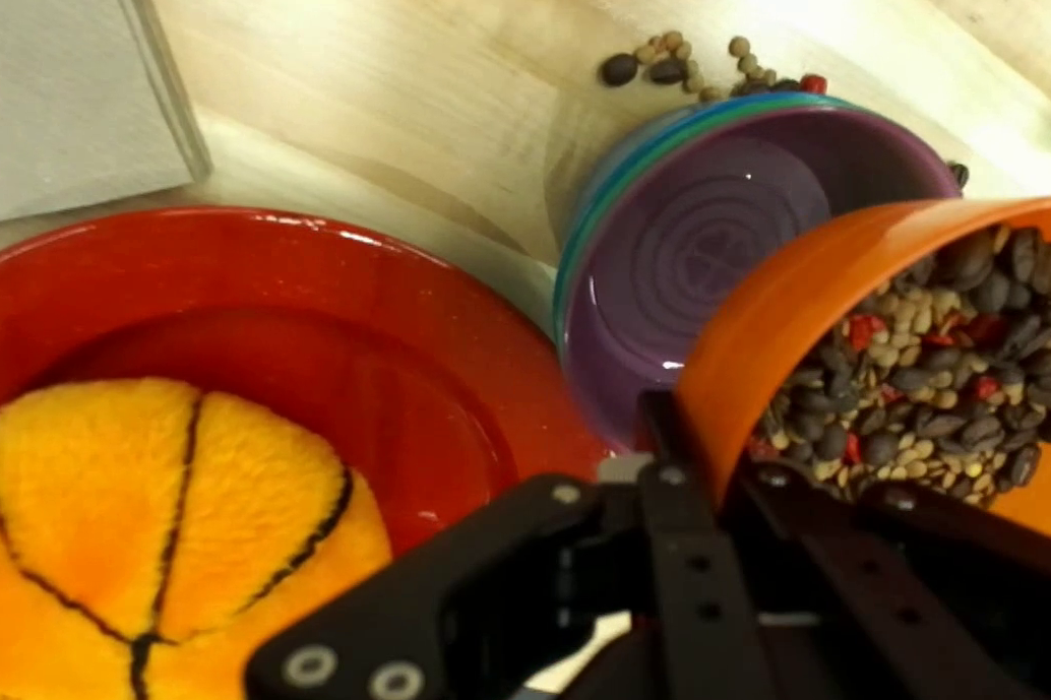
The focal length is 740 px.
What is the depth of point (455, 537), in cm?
10.7
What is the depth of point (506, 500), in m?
0.12
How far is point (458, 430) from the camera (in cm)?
28.1
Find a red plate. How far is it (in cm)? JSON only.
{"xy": [279, 307], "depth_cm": 23.3}
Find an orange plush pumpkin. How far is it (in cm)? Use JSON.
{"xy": [138, 522], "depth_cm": 18.2}
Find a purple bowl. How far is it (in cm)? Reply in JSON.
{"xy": [803, 165], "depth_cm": 23.5}
